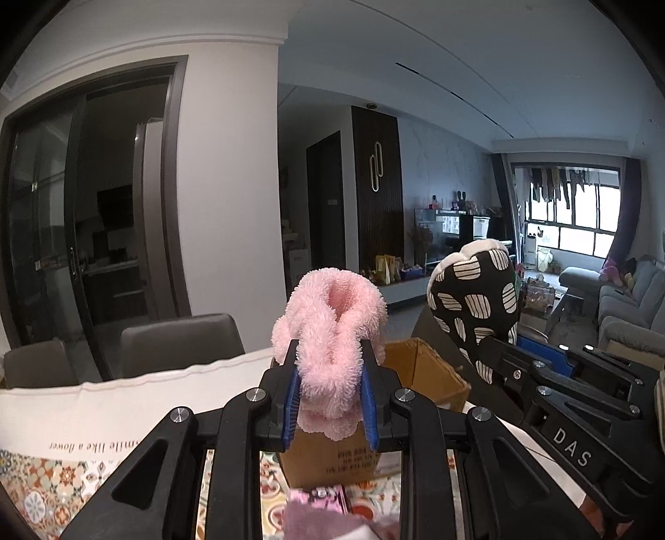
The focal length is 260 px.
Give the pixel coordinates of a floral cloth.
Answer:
[54, 490]

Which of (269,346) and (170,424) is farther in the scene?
(269,346)

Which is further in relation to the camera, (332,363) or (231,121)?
(231,121)

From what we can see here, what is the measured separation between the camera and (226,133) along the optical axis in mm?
1168

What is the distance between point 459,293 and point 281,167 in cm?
429.2

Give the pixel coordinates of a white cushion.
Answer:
[104,416]

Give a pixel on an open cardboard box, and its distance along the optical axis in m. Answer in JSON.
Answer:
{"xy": [420, 374], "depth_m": 0.379}

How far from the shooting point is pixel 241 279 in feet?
4.616

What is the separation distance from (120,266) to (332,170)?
9.655 feet

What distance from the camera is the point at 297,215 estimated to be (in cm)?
387.2

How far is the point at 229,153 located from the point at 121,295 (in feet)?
8.467

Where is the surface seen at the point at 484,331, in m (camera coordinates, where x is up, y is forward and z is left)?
(-0.029, 0.133, -0.094)

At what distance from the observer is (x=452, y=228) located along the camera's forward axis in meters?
3.296

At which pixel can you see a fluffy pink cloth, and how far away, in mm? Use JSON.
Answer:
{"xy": [333, 320], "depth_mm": 117}

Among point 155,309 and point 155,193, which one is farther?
point 155,309

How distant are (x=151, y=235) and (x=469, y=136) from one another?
4.156m

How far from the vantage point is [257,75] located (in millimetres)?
1140

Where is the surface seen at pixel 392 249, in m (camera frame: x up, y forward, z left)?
(0.394, 2.904, -0.735)

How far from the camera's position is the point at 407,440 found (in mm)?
61

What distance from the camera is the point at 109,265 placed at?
2396 mm

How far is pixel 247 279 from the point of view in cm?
142.5
